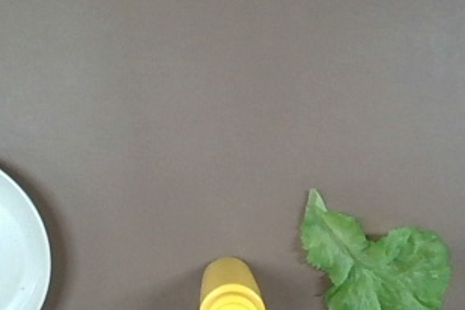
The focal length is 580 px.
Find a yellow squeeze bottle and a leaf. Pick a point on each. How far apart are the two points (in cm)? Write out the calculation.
Yellow squeeze bottle: pixel (230, 304), depth ≈ 40.4 cm
Leaf: pixel (392, 282), depth ≈ 54.7 cm
Offset in the image plane ≈ 14.9 cm
Depth offset = 54.7 - 40.4 = 14.3 cm
Straight-line distance = √(offset in the image plane² + depth offset²) = √(14.9² + 14.3²) = 20.7 cm
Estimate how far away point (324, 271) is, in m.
0.554
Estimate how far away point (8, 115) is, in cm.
52.9
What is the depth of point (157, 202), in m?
0.542
